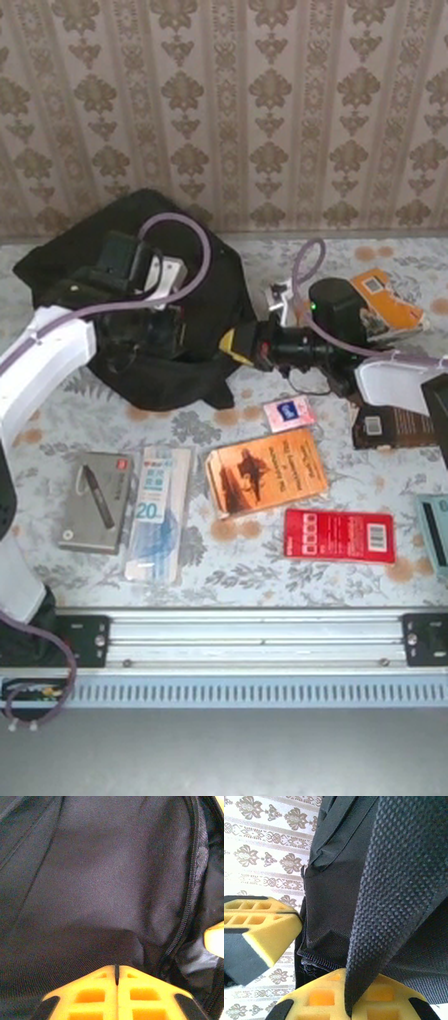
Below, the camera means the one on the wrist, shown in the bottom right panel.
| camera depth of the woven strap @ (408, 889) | 60 mm |
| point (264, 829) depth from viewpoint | 575 mm |
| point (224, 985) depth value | 150 mm |
